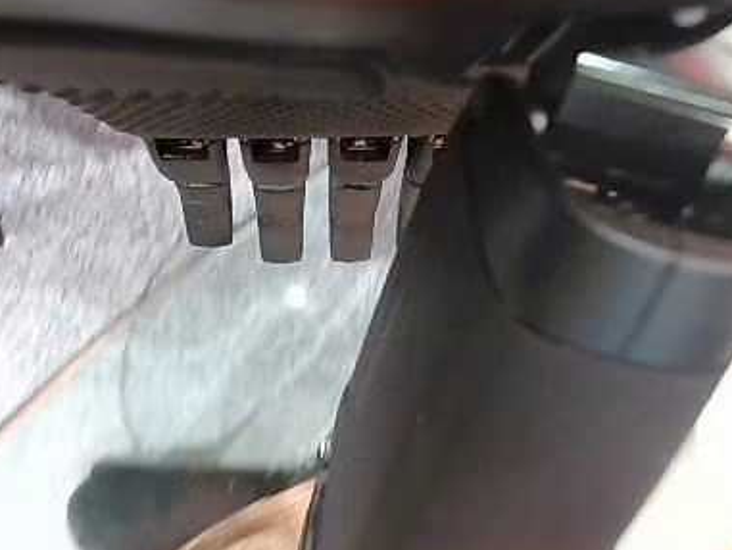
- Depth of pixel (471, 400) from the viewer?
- 6.8cm
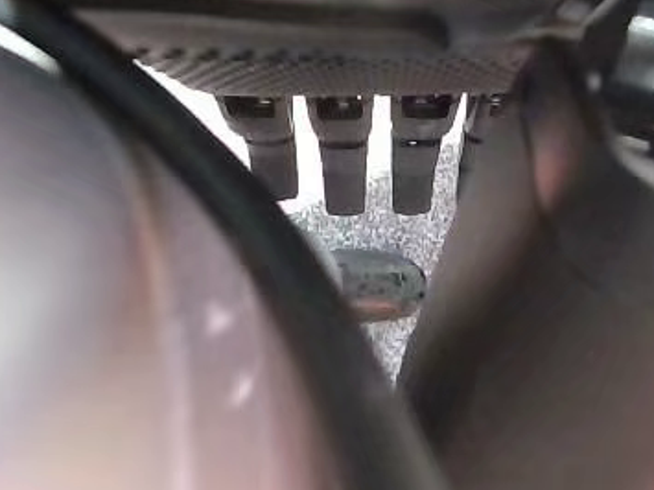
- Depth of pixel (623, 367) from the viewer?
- 6.4cm
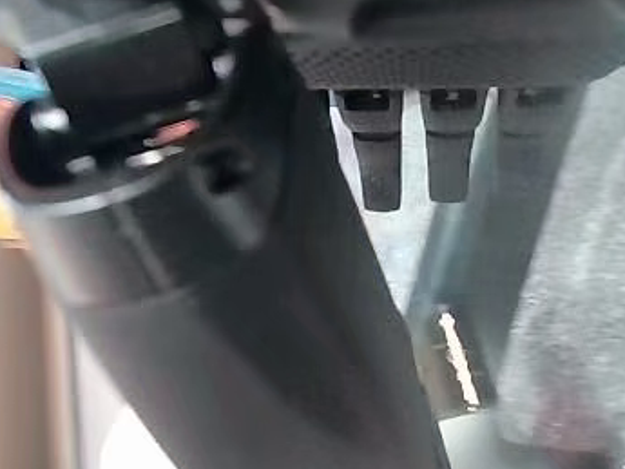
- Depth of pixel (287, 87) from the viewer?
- 6.7cm
